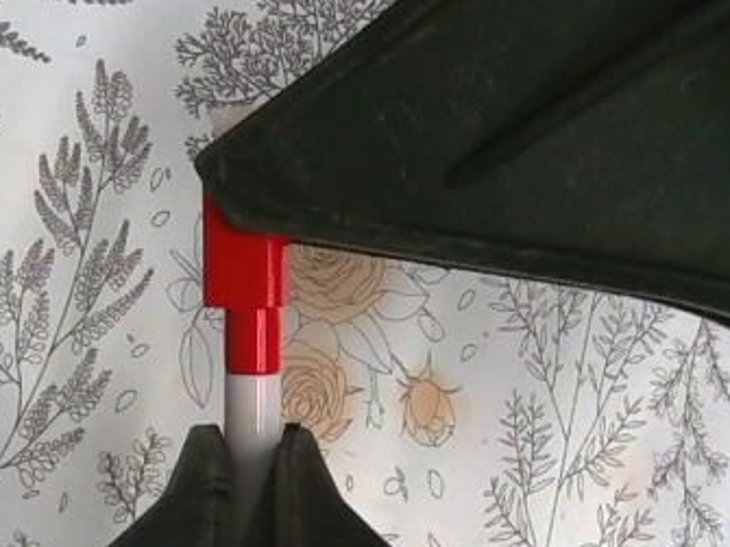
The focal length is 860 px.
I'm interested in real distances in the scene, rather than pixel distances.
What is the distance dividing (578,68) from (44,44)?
0.147 m

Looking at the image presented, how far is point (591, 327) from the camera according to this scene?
27.7 centimetres

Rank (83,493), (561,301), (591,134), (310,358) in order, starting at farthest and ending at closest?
(561,301), (310,358), (83,493), (591,134)

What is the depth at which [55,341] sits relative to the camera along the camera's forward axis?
0.204 metres

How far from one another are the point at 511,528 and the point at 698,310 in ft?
0.522

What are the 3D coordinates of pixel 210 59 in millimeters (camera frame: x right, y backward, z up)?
(-42, -230, 57)

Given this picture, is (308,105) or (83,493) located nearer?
(308,105)

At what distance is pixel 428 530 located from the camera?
0.800 feet

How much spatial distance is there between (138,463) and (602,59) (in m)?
0.149

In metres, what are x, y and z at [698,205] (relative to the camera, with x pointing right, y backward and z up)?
(0.042, -0.114, 0.008)

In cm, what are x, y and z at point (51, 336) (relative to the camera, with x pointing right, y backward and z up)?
(-7.7, -20.3, -1.5)

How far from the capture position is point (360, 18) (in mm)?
252

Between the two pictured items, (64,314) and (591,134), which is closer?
(591,134)

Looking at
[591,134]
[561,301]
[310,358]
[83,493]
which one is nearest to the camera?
[591,134]

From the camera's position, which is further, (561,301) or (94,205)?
(561,301)

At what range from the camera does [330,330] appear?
0.777 ft

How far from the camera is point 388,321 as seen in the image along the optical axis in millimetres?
245

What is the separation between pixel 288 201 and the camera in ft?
0.396

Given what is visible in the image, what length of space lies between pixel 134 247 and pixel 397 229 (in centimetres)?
11.5

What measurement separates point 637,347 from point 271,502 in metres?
0.189

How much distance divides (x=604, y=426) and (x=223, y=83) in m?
0.156

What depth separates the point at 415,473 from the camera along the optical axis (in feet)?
0.799

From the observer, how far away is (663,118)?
114mm
